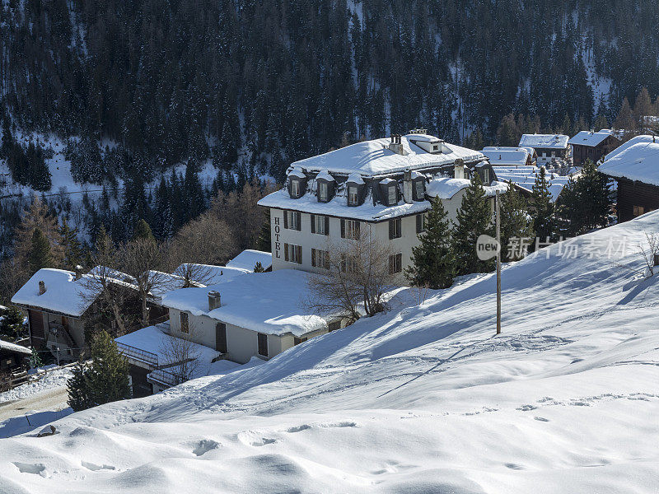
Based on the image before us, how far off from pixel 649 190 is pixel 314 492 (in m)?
40.4

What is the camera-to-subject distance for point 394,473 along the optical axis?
8688 millimetres

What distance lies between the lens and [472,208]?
36.6 metres

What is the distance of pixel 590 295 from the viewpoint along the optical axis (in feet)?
85.5

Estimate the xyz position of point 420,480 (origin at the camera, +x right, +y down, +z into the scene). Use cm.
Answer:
(94, 241, 764)

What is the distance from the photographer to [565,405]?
39.9 feet

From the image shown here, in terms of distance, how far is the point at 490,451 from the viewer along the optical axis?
9.57m

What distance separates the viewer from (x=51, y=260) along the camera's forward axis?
221 feet

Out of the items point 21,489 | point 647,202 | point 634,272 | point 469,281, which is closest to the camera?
point 21,489

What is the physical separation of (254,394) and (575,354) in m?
10.6

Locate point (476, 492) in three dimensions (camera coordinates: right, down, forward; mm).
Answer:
(1429, 2390, 7199)

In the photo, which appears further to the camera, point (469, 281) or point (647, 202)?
point (647, 202)

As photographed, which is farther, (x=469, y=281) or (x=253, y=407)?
(x=469, y=281)

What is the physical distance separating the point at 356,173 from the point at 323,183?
2384mm

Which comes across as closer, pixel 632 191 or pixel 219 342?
pixel 219 342

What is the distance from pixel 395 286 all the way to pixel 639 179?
15.9m

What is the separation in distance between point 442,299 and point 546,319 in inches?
306

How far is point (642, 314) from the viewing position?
21.0m

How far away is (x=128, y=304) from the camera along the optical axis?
157ft

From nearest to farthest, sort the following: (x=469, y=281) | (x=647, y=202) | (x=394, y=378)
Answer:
(x=394, y=378) → (x=469, y=281) → (x=647, y=202)

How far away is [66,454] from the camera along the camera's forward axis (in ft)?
31.8

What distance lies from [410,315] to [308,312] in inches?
268

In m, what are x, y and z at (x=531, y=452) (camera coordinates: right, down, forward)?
(2.62, 2.66, 9.59)
